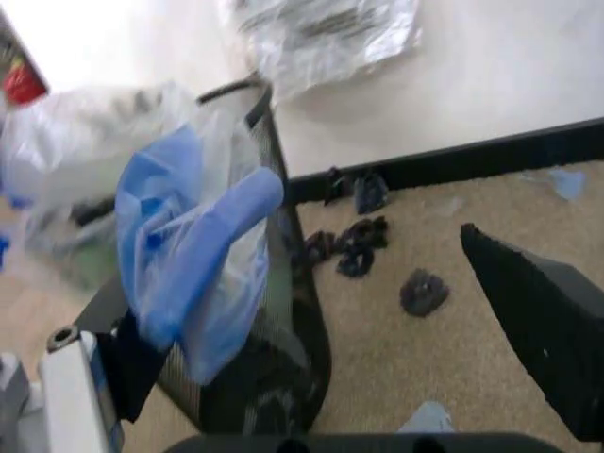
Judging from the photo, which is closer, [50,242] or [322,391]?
[50,242]

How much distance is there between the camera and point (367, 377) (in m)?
0.370

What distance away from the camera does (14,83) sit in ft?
2.681

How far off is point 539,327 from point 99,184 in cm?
23.0

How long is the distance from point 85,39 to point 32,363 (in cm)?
56.4

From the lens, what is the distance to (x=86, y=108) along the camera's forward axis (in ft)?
0.670

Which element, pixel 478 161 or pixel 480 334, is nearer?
pixel 480 334

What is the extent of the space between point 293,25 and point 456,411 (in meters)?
0.407

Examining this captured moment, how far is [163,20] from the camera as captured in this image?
596 mm

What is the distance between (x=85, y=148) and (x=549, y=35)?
530mm

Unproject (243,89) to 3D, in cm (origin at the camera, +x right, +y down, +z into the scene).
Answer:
(-6.6, -12.1, 35.3)

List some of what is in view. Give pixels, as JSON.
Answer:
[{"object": "black mesh trash bin", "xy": [283, 311]}]

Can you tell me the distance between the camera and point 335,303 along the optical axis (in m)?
0.463

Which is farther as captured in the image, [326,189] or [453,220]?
[326,189]

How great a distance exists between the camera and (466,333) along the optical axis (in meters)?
0.354

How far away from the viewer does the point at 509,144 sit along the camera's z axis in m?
0.469

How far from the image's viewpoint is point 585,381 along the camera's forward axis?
0.072 m

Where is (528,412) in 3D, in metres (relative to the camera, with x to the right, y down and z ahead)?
(0.213, 0.129, 0.282)
